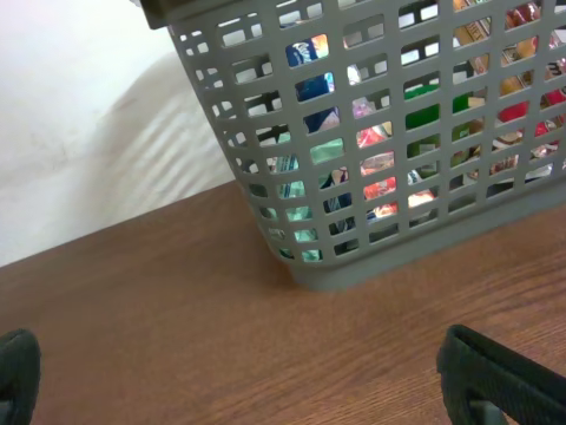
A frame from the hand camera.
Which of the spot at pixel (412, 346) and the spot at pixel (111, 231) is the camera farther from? The spot at pixel (111, 231).
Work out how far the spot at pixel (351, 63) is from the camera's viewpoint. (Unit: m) About 0.240 metres.
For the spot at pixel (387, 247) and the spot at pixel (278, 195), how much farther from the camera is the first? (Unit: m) About 0.057 metres.
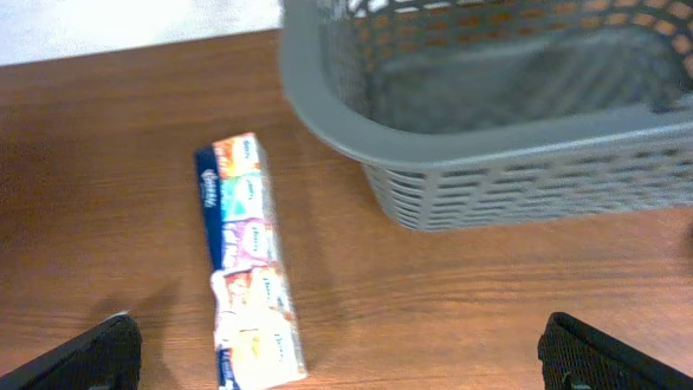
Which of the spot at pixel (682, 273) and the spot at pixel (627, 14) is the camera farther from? The spot at pixel (627, 14).
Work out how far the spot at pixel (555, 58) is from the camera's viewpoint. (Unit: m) About 0.461 metres.
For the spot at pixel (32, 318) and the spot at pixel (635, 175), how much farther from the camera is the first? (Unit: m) About 0.186 metres.
